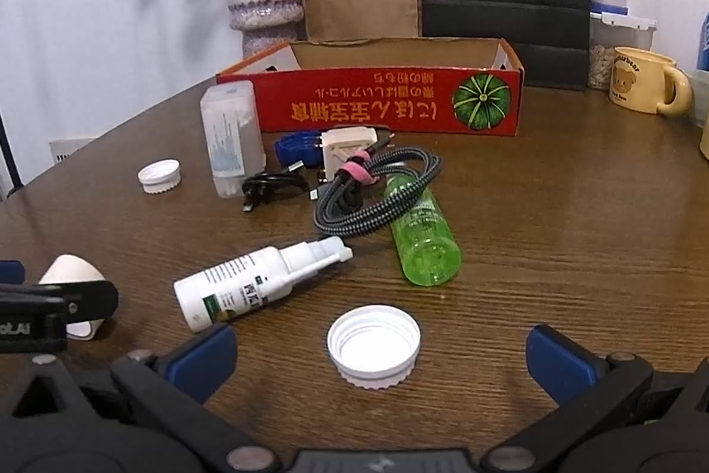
Would panning the wrist camera slightly right bring the white container at (231,121) nearer the image centre?

no

Which way, left or right in the image, would the white cap at (161,176) be shoved if the white plastic lid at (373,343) were pushed straight into it?

left

In a right-to-left scan of the image, is the white container at (231,121) met after or before the midpoint?

after

If this image were rotated 180 degrees, on which side of the white plastic lid would the white cap at (161,176) be, right or left?

right

Trimming the picture strip by strip from its top, does the white plastic lid survive longer than the white cap at (161,176)?

yes

